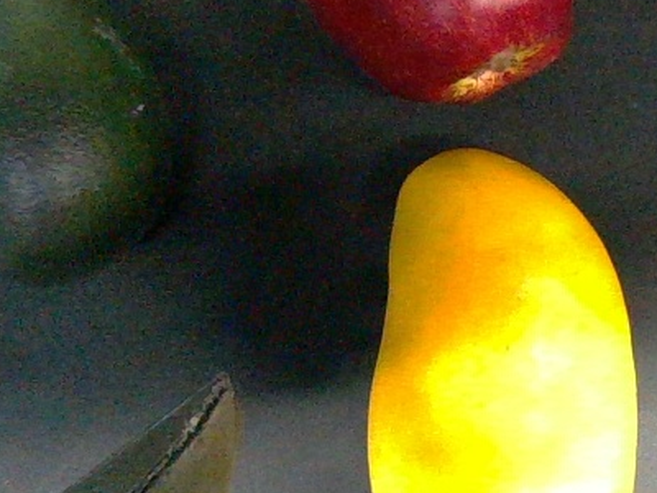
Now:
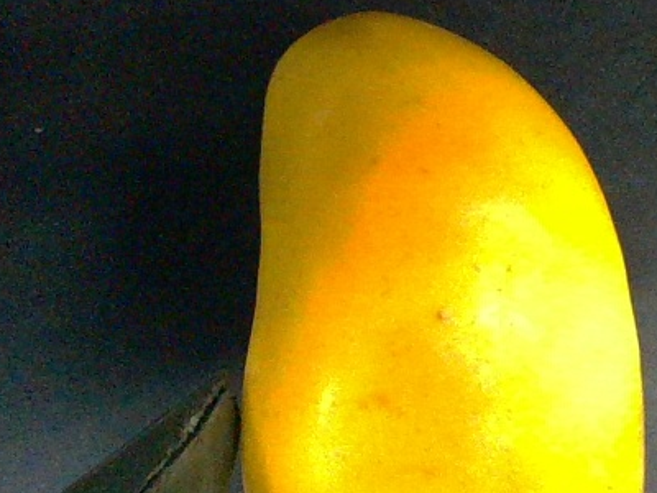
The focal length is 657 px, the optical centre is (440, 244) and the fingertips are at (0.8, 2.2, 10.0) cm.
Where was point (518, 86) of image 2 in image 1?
[563, 205]
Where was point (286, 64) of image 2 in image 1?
[412, 183]
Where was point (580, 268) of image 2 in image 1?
[598, 326]
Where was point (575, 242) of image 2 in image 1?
[595, 309]
